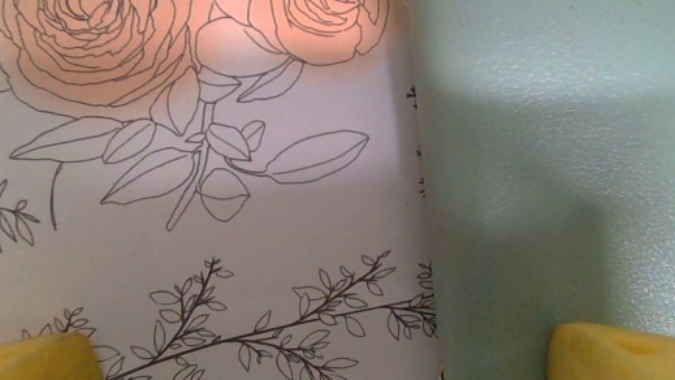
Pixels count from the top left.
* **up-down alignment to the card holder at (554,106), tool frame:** up 0.04 meters
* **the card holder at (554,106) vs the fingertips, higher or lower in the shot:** higher
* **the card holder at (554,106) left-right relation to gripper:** right
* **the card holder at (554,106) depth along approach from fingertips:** 0.01 meters
